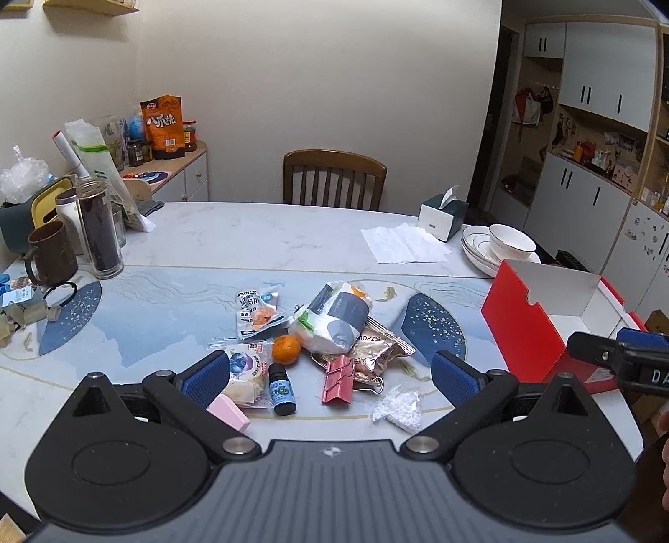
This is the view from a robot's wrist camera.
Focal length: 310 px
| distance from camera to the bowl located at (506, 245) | 55 cm |
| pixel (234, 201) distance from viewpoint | 139 cm |
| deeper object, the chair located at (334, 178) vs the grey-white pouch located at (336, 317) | the chair |
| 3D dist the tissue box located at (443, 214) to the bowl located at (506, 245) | 18 cm |
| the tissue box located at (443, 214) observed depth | 68 cm |
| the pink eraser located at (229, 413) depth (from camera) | 27 cm |
